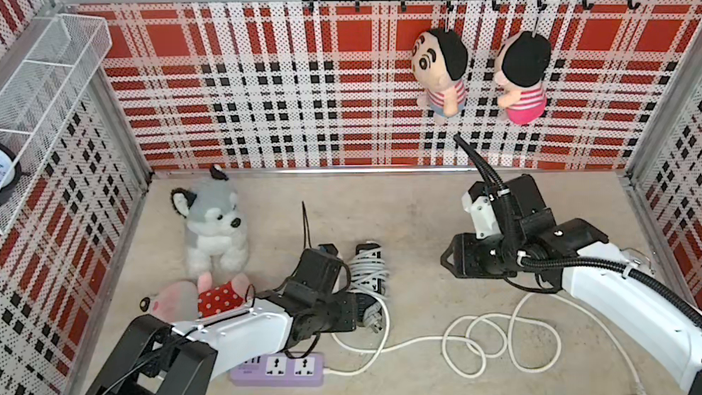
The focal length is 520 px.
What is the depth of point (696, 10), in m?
0.972
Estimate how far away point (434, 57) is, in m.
0.933
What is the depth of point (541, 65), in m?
0.980
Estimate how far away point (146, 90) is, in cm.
109.8
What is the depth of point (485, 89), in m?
1.125
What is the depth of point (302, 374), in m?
0.892
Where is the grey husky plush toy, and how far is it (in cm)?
(216, 245), 99.7 cm
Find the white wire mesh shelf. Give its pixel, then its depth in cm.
(45, 79), 76.2 cm
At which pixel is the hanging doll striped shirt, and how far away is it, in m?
(439, 57), 0.928 m
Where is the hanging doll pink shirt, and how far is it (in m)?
(519, 84), 0.984 m
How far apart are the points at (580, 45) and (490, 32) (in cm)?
18.7
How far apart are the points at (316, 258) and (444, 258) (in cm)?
22.3
